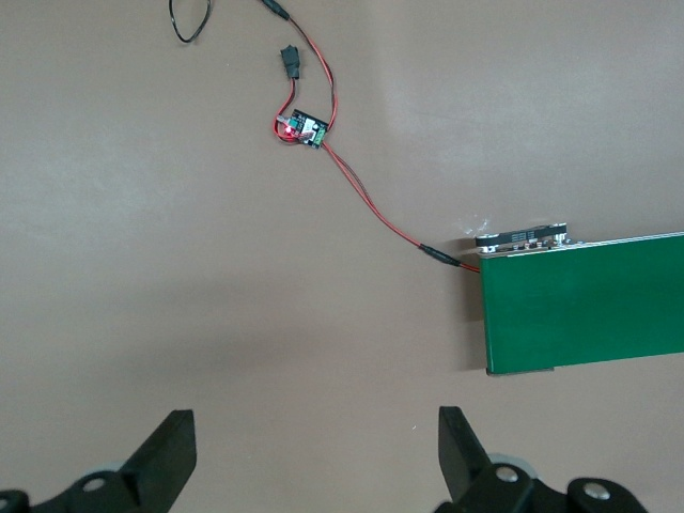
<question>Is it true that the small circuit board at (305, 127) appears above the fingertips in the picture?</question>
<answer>yes</answer>
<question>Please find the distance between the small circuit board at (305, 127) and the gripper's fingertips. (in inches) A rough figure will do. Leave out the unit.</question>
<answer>17</answer>
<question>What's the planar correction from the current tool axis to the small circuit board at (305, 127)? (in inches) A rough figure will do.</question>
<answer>left by 2, up by 8</answer>
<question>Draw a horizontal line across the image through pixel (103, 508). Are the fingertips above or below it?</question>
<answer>above</answer>
